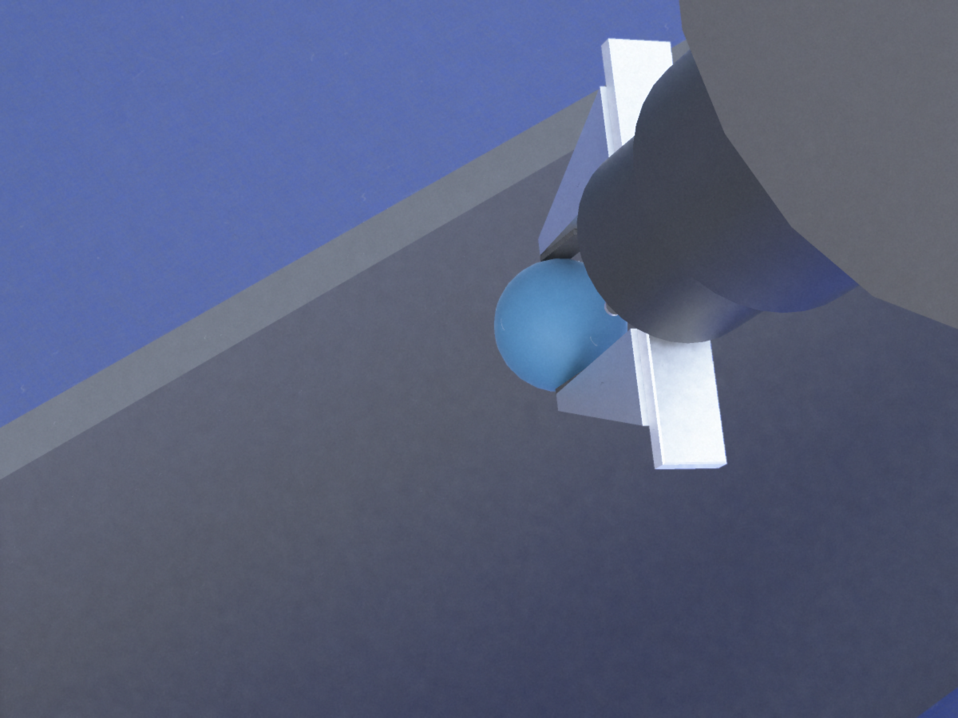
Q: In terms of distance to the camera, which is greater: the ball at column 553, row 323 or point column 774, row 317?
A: point column 774, row 317
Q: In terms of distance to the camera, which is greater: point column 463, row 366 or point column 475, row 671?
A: point column 475, row 671
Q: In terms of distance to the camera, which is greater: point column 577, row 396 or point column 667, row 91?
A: point column 577, row 396
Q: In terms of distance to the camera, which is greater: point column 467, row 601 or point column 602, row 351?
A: point column 467, row 601
